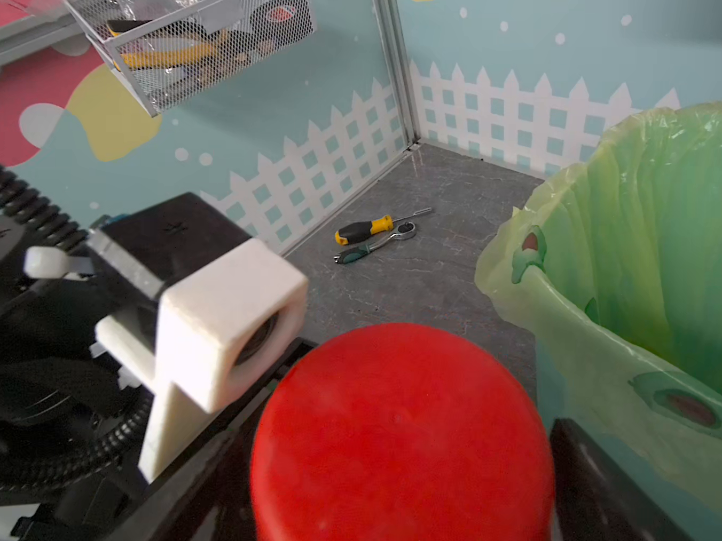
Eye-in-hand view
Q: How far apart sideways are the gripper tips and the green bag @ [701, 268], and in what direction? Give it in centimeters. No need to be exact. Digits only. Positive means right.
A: 26
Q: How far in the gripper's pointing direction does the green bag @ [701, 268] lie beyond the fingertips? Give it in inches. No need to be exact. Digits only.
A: 8
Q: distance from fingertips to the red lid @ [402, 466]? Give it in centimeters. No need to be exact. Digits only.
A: 3
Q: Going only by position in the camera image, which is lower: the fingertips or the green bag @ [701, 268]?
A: the fingertips
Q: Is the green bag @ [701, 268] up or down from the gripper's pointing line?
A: down
